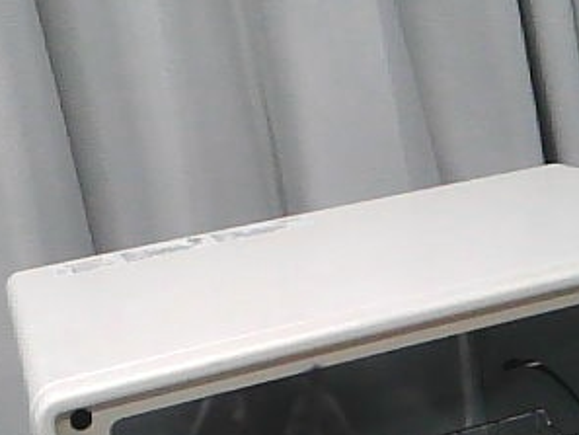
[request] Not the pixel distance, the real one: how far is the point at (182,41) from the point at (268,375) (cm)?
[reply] 36.7 cm
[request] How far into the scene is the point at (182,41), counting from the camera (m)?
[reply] 0.681 m
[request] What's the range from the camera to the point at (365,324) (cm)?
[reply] 37.7 cm
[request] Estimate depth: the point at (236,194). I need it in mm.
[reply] 726 mm
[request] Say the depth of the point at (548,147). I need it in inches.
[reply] 32.8 in
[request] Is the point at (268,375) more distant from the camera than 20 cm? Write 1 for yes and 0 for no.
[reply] 1
